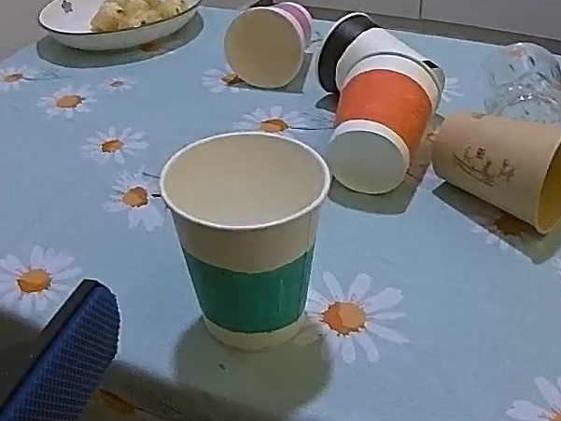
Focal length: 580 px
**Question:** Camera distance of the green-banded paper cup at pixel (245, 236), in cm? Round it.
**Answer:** About 22 cm from the camera.

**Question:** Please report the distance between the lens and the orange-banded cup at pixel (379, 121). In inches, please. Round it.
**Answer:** I'd estimate 15 in.

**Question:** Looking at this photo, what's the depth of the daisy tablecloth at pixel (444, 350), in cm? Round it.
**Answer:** I'd say 27 cm.

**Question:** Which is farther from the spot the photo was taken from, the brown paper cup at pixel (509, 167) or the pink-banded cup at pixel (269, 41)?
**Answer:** The pink-banded cup is farther.

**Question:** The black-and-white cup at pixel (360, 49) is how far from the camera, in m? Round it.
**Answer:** I'd estimate 0.46 m.

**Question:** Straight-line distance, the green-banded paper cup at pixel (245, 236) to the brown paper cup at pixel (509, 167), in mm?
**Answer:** The distance is about 183 mm.

